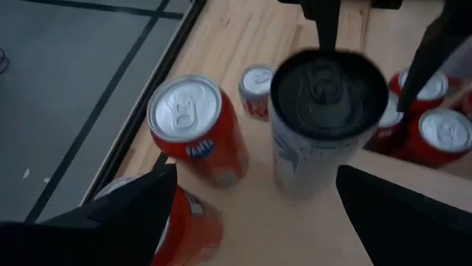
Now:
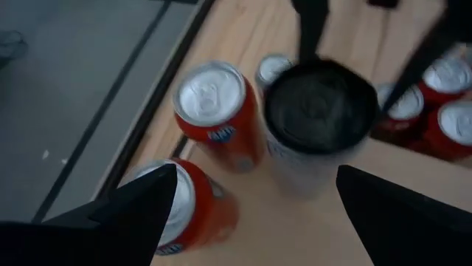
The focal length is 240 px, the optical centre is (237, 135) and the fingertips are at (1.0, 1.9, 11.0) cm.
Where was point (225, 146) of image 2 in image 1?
[205, 161]
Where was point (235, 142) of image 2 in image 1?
[216, 156]
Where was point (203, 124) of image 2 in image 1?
[181, 140]
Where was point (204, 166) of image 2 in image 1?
[184, 183]
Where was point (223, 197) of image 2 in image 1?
[204, 214]
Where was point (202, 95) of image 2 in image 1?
[178, 110]
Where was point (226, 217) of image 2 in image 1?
[209, 235]
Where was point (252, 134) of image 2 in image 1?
[234, 147]
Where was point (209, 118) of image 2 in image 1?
[186, 134]
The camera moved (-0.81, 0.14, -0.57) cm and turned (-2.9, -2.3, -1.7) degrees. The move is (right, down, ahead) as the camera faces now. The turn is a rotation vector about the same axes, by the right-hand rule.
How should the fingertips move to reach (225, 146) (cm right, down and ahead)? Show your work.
Match in image 1: (205, 161)
Lens distortion: small
Without the rotation = (205, 161) rotated by (2.9, 2.3, 1.7) degrees = (214, 148)
Disparity in x = 214 − 225 = -11 px
Pixels from centre = 214 − 237 = -23 px
Depth = (focal length × move right − pixels from centre × move ahead) / disparity = (240 × (-0.81) − (-23) × (-0.57)) / (-11) = (-194.4 − 13.11) / (-11) = -207.51 / (-11) = 18.9 cm
Right of the camera = (x − centre x) × depth / focal length = (225 − 237) × 18.9 / 240 = -0.9 cm
Down from the camera = (y − centre y) × depth / focal length = (146 − 135) × 18.9 / 240 = 0.9 cm
Offset = (right, down, depth) − fingertips = (-0.9, 0.9, 18.9) − (1.0, 1.9, 11.0) = (-1.9, -1.0, 7.9) cm
Between the fingers? no
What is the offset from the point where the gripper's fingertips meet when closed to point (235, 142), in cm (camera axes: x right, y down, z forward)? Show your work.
Match in image 1: (216, 156)
Lens distortion: small
Without the rotation = (216, 156) rotated by (2.9, 2.3, 1.7) degrees = (225, 143)
Disparity in x = 225 − 235 = -10 px
Pixels from centre = 225 − 237 = -12 px
Depth = (focal length × move right − pixels from centre × move ahead) / disparity = (240 × (-0.81) − (-12) × (-0.57)) / (-10) = (-194.4 − 6.84) / (-10) = -201.24 / (-10) = 20.1 cm
Right of the camera = (x − centre x) × depth / focal length = (235 − 237) × 20.1 / 240 = -0.2 cm
Down from the camera = (y − centre y) × depth / focal length = (142 − 135) × 20.1 / 240 = 0.6 cm
Offset = (right, down, depth) − fingertips = (-0.2, 0.6, 20.1) − (1.0, 1.9, 11.0) = (-1.2, -1.3, 9.1) cm
Between the fingers? no
